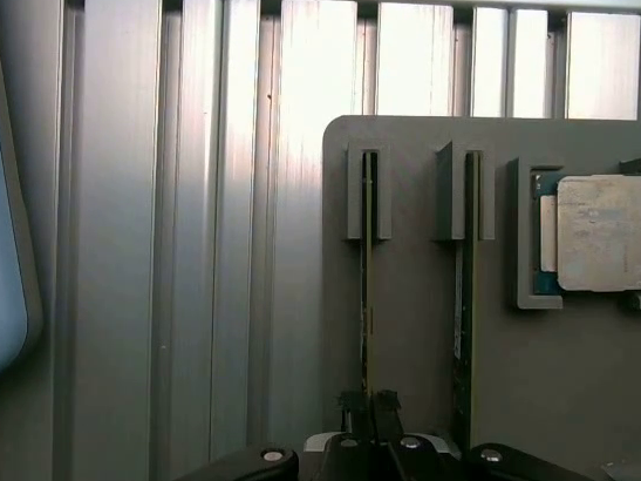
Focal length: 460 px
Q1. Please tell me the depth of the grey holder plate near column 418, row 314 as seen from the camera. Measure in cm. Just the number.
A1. 18.1

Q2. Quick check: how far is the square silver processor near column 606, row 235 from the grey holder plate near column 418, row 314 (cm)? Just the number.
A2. 7.6

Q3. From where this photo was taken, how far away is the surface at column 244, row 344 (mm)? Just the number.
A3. 189

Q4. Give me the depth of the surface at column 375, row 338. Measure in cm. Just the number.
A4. 18.1

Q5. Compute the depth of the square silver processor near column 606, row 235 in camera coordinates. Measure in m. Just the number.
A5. 0.167

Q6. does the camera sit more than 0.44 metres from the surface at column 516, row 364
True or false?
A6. false

